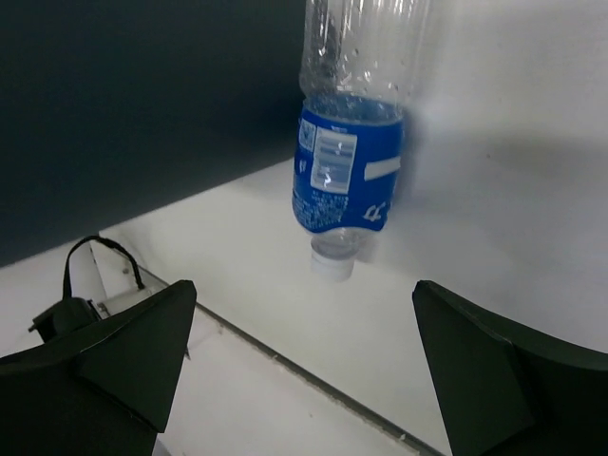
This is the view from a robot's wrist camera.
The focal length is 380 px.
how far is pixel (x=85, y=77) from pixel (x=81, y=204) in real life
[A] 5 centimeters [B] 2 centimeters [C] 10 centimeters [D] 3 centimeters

[A]

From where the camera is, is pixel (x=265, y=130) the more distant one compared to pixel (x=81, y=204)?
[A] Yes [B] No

[A]

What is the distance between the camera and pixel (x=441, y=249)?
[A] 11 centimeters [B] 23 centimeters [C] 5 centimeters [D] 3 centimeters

[B]

